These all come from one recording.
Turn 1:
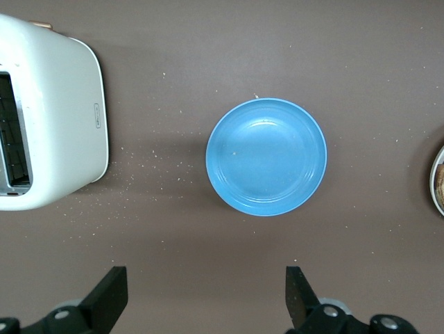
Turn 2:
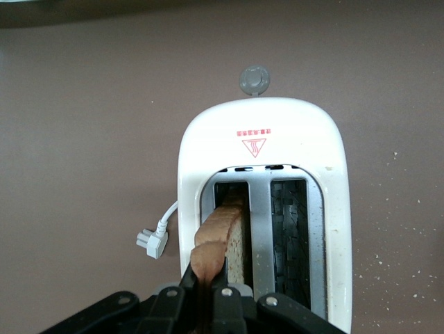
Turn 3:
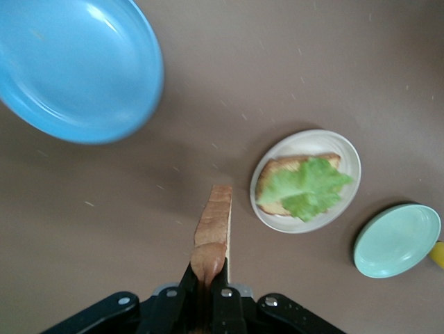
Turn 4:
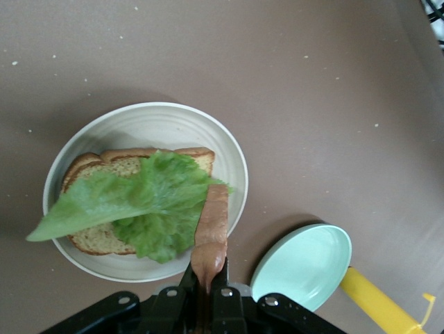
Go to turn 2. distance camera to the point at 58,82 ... 0.384m
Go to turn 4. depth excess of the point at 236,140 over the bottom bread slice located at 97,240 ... 0.054m
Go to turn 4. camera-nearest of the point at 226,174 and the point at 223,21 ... The point at 223,21
